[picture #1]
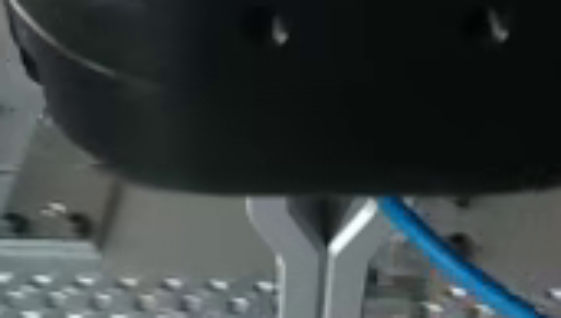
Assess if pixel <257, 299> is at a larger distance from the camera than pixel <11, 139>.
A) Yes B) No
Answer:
B)
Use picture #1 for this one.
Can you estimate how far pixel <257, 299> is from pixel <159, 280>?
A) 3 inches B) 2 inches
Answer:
B)
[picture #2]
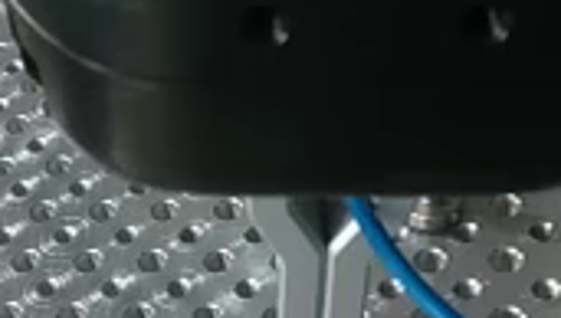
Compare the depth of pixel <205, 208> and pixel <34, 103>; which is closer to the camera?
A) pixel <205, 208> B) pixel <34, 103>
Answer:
A)
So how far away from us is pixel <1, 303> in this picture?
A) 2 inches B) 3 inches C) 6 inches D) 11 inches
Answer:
D)
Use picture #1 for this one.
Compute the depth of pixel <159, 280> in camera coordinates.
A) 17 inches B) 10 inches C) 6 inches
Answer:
A)
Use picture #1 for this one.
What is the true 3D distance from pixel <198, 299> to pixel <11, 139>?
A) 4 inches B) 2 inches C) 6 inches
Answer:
C)
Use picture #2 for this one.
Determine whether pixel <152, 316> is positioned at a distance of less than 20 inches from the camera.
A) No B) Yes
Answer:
B)
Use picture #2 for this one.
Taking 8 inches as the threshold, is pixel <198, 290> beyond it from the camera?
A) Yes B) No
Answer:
A)
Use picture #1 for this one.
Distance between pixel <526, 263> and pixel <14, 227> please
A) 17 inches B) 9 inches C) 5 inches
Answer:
B)
